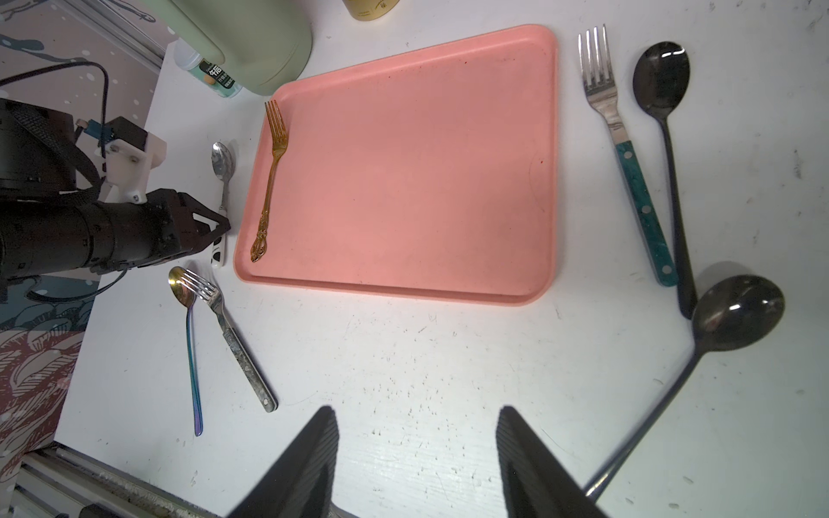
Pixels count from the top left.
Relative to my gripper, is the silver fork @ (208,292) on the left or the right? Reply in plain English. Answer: The silver fork @ (208,292) is positioned to the gripper's left.
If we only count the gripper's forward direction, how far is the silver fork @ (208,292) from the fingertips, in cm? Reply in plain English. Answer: Projected onto the approach axis, the distance from the fingertips to the silver fork @ (208,292) comes to 26.6 cm.
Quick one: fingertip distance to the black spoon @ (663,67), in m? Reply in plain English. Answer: Straight-line range from the fingertips to the black spoon @ (663,67): 0.318 m.
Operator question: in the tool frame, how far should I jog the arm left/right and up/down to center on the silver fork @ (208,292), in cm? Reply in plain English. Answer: The alignment correction needed for the silver fork @ (208,292) in the tool frame is 28.2 cm left and 12.9 cm down.
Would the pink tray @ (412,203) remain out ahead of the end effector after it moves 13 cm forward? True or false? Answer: true
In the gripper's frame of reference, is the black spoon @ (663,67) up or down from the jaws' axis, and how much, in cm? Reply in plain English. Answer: The up/down offset of the black spoon @ (663,67) from the tool axis, in the gripper's own frame, is 11.1 cm up.
